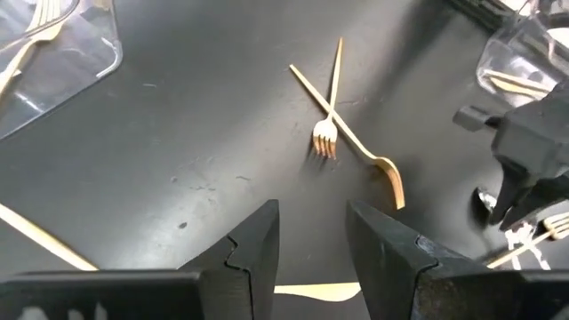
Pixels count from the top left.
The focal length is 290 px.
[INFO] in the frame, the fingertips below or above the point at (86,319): above
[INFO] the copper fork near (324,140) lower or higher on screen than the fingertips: higher
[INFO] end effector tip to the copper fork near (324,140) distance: 9 in
